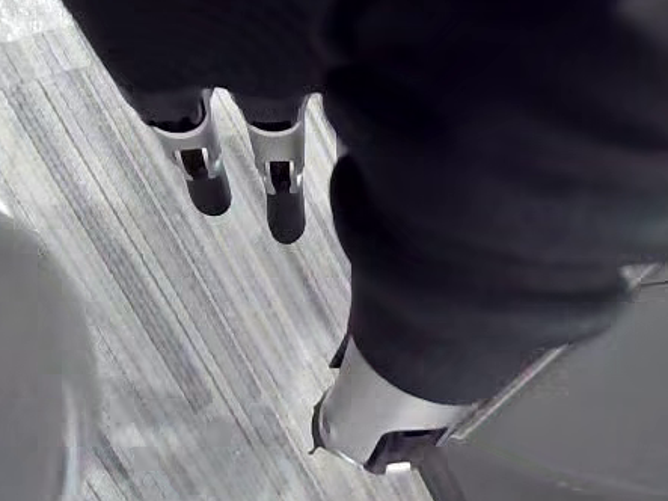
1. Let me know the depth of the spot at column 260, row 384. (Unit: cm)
Its depth is about 64 centimetres.
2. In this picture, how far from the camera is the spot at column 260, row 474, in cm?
Maybe 62 centimetres.
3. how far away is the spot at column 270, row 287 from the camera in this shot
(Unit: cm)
About 66 centimetres from the camera.
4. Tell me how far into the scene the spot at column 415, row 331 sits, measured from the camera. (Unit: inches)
Maybe 3 inches.
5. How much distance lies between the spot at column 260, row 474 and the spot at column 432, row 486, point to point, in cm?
That's roughly 30 centimetres.
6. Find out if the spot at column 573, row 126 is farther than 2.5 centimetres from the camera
Yes.
